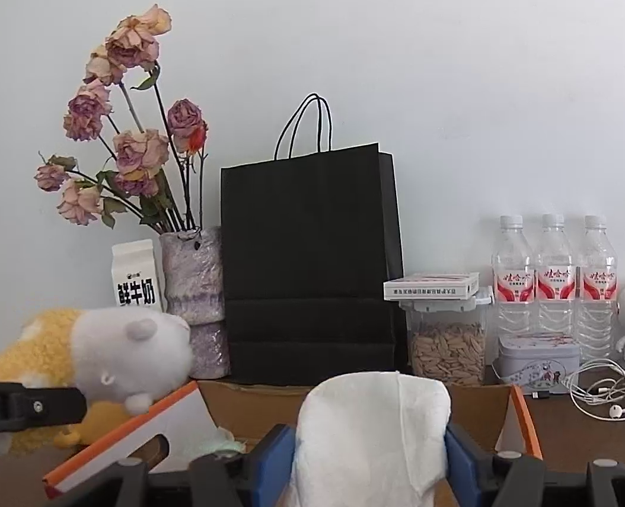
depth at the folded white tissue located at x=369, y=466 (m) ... 0.116
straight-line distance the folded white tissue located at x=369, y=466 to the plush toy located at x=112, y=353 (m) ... 0.142
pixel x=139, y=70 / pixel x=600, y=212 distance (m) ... 0.893
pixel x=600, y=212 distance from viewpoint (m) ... 0.554
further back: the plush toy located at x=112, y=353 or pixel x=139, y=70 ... pixel x=139, y=70
